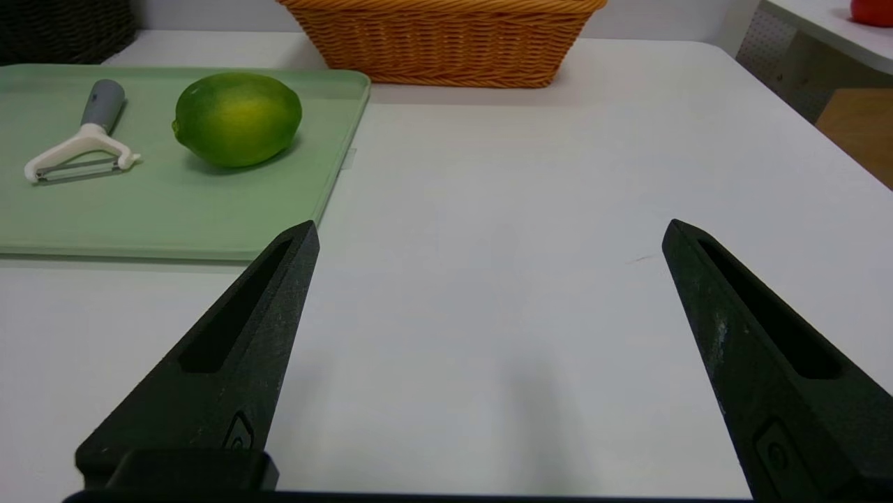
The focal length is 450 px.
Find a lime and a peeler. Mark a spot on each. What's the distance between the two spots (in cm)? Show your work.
Lime: at (237, 121), depth ~ 29.7 cm
Peeler: at (47, 168), depth ~ 32.5 cm
Offset in the image plane ~ 15.3 cm
Depth offset = 32.5 - 29.7 = 2.8 cm
Straight-line distance = sqrt(offset in the image plane**2 + depth offset**2) = sqrt(15.3**2 + 2.8**2) = 15.6 cm
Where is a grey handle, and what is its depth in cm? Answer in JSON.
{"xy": [107, 95], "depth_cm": 37.8}
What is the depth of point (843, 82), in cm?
74.7
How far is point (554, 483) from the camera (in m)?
0.18
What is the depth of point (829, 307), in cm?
24.6
